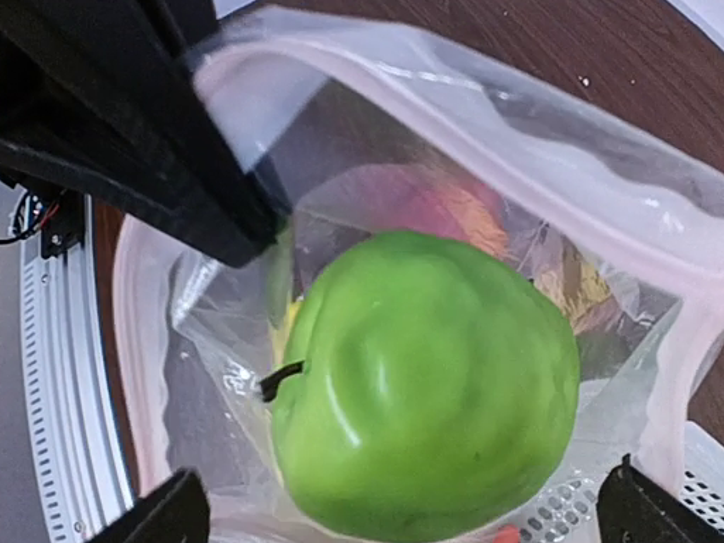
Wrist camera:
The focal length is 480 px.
- the point at x=623, y=100 camera depth: 37 centimeters
- the point at x=623, y=100 → the point at x=26, y=436 length: 68 centimeters
- measured depth of the point at x=79, y=144: 8 centimeters
- the point at x=26, y=436 distance from lens: 41 centimeters
- the point at x=92, y=193 z distance from camera: 8 centimeters
- farther from camera (the point at x=4, y=435 vs the point at x=244, y=167): The point at x=4, y=435
